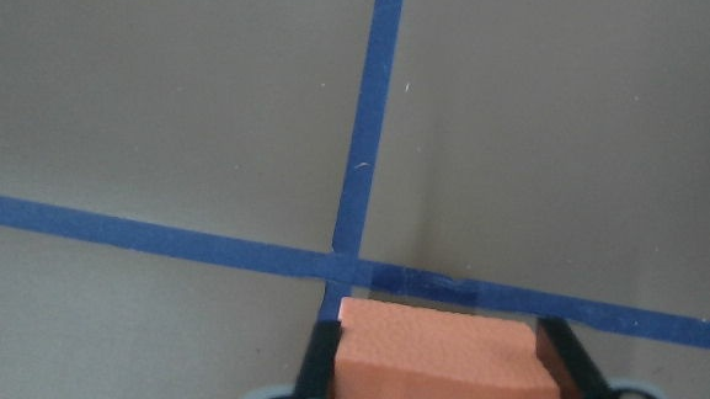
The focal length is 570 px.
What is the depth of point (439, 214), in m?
0.204
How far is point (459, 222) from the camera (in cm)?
20.4
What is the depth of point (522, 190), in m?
0.205
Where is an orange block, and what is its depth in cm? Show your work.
Position in the image: (420, 373)
Edge pixels: (335, 368), (543, 368)
Apparent size = 543 − 335 = 208 px
Physical size ≈ 4.9 cm
Distance from the camera = focal length × physical size ÷ apparent size = 570 × 4.9 ÷ 208 = 13.4 cm
